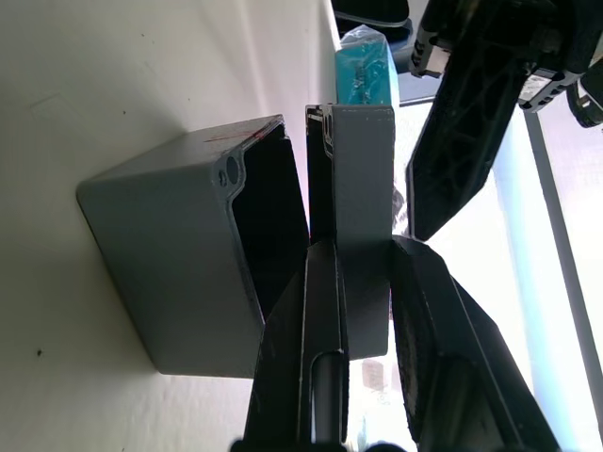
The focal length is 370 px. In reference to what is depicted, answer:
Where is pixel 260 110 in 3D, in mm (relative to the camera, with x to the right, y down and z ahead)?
(-26, -69, 228)

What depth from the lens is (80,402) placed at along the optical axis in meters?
0.088

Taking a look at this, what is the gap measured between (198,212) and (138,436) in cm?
6.7

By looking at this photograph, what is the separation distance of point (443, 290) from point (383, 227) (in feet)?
0.091

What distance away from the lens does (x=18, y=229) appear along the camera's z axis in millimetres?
78

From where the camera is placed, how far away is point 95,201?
3.60 inches

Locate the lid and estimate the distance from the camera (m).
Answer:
(363, 179), 0.090 m

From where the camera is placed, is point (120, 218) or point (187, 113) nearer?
point (120, 218)

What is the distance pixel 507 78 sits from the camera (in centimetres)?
12.3

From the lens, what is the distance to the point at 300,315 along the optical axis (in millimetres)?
69

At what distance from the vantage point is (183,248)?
3.61 inches

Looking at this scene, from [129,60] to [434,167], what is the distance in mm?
106

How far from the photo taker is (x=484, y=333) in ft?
0.206

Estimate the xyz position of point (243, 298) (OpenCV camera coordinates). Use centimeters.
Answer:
(-1.5, 1.9, 9.4)

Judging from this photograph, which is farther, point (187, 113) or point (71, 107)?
point (187, 113)

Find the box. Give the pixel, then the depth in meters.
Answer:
(180, 274), 0.095 meters

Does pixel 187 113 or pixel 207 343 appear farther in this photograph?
pixel 187 113

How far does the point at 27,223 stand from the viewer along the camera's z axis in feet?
0.262

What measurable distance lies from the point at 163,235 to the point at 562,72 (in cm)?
14.4
